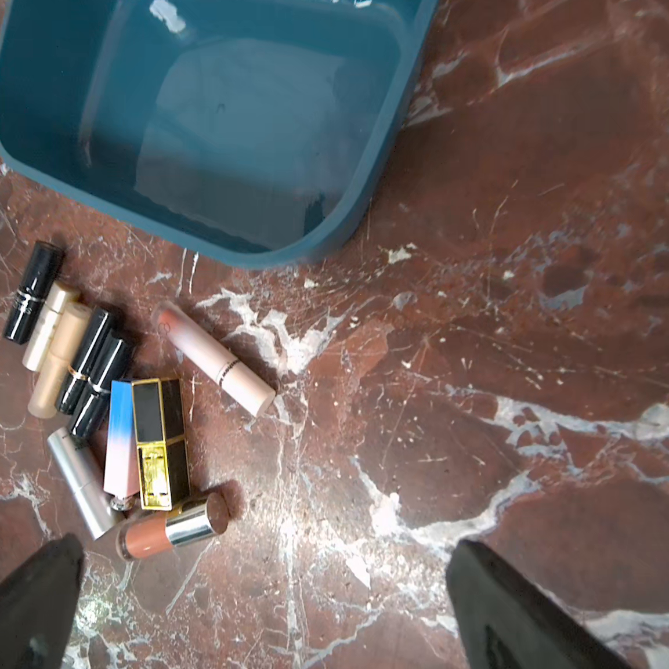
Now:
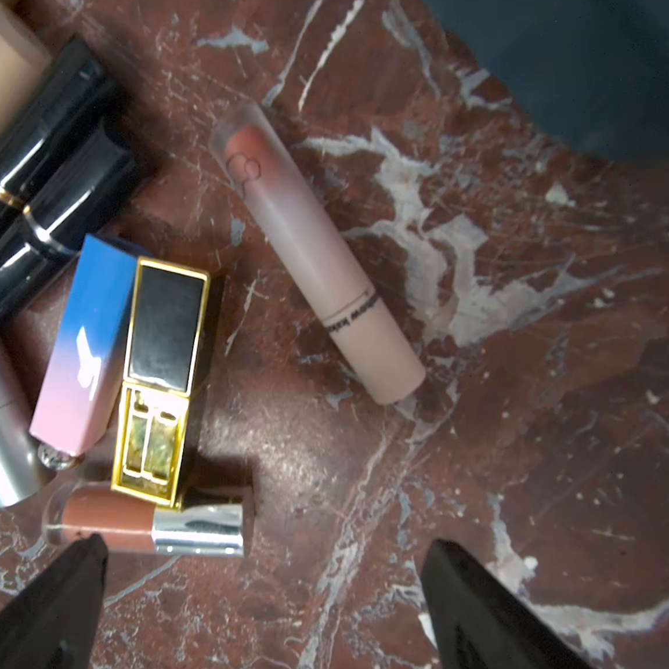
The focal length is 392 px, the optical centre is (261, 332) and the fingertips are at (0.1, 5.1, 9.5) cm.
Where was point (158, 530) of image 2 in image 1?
[168, 530]
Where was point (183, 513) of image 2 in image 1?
[179, 514]
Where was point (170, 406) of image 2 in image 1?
[159, 452]
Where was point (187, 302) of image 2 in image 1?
[153, 394]
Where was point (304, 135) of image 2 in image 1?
[195, 302]
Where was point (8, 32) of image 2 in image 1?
[73, 312]
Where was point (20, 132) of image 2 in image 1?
[82, 347]
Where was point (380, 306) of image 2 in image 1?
[240, 365]
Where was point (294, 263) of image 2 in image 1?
[196, 360]
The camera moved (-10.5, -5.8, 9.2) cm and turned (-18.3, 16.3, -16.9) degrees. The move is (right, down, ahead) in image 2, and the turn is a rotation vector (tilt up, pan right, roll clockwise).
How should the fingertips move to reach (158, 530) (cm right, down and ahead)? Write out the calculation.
Match in image 1: (168, 530)
Lens distortion: small
Corrected for the turn = (168, 530) rotated by (18.3, -16.3, 16.9) degrees = (15, 355)
Disparity in y = 355 - 530 = -175 px
Pixels from centre = 355 - 332 = 23 px
Depth = (focal length * move down - pixels from centre * move ahead) / disparity = (392 * (-5.8) - 23 * 9.2) / (-175) = (-2273.6 - 211.6) / (-175) = -2485.2 / (-175) = 14.2 cm
Right of the camera ~ -3.7 cm
Down from the camera ~ 6.7 cm
From the fingertips = (right, down, depth) - fingertips = (-3.7, 6.7, 14.2) - (0.1, 5.1, 9.5) = (-3.8, 1.6, 4.7) cm
Between the fingers? no
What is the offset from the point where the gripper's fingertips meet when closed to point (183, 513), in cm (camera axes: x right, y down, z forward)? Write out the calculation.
Match in image 1: (179, 514)
Lens distortion: small
Corrected for the turn = (179, 514) rotated by (18.3, -16.3, 16.9) degrees = (30, 342)
Disparity in y = 342 - 513 = -171 px
Pixels from centre = 342 - 332 = 10 px
Depth = (focal length * move down - pixels from centre * move ahead) / disparity = (392 * (-5.8) - 10 * 9.2) / (-171) = (-2273.6 - 92) / (-171) = -2365.6 / (-171) = 13.8 cm
Right of the camera ~ -2.8 cm
Down from the camera ~ 5.9 cm
From the fingertips = (right, down, depth) - fingertips = (-2.8, 5.9, 13.8) - (0.1, 5.1, 9.5) = (-2.9, 0.8, 4.3) cm
Between the fingers? no
